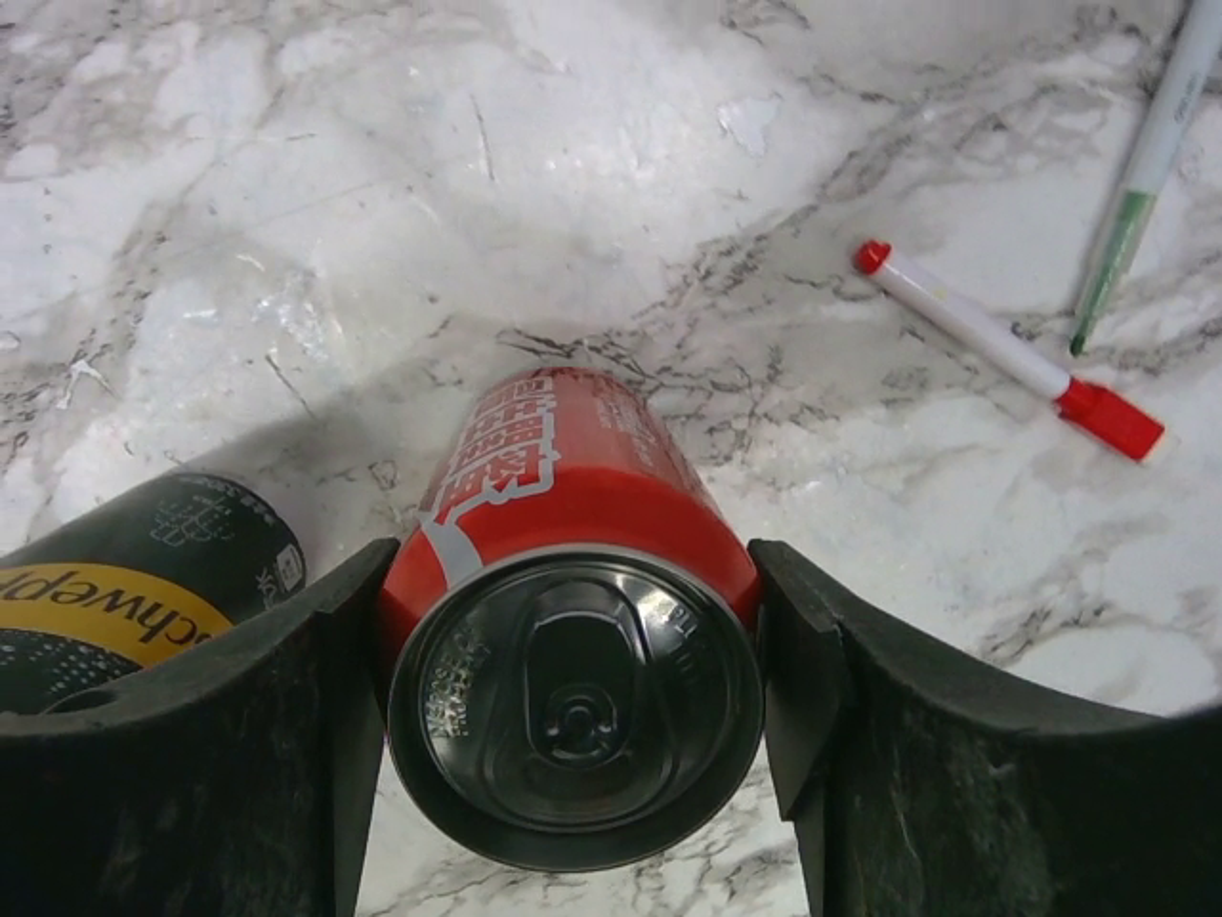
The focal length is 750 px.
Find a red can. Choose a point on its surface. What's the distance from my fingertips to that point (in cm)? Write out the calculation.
Where the fingertips would meet: at (580, 554), depth ≈ 14.9 cm
Red can: at (575, 707), depth ≈ 10.1 cm
Ahead = object depth − fingertip depth = 10.1 − 14.9 = -4.8 cm
Right of the fingertips ≈ 0.2 cm
Down from the fingertips ≈ 1.5 cm
Distance = √(ahead² + right² + down²) = √((-4.8)² + 0.2² + 1.5²) = 5.0 cm
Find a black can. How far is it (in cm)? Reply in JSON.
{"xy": [184, 554], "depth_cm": 16.6}
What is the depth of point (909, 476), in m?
0.226
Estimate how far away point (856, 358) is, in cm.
21.4
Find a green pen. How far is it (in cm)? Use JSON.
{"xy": [1165, 144], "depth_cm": 19.6}
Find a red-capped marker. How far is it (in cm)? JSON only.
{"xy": [1089, 405], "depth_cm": 21.4}
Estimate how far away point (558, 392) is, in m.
0.172
